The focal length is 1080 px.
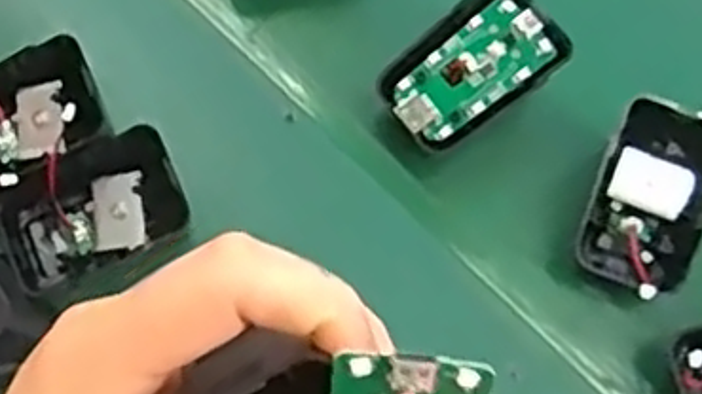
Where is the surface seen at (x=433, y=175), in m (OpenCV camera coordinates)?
(0.033, -0.009, 0.446)

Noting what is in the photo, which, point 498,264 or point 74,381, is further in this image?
point 498,264

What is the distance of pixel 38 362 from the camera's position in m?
0.23

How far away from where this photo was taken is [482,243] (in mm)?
440

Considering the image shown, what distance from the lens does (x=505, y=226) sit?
445 millimetres

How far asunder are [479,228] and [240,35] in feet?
0.43

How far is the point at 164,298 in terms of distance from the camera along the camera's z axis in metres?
0.23

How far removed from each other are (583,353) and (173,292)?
0.813 feet

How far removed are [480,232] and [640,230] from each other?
0.196ft

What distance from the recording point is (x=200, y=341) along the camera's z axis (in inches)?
8.78

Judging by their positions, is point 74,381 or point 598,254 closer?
point 74,381

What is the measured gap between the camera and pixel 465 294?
425mm

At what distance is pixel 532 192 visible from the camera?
1.484 ft

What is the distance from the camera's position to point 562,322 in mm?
436

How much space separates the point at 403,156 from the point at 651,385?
131 millimetres

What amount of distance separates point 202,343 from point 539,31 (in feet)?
0.81

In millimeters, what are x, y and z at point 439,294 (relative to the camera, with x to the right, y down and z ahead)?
(33, 37, 421)

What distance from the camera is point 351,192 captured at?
0.43 metres

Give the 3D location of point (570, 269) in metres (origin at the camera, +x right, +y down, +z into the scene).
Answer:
(0.086, 0.029, 0.443)

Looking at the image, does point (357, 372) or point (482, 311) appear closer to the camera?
point (357, 372)
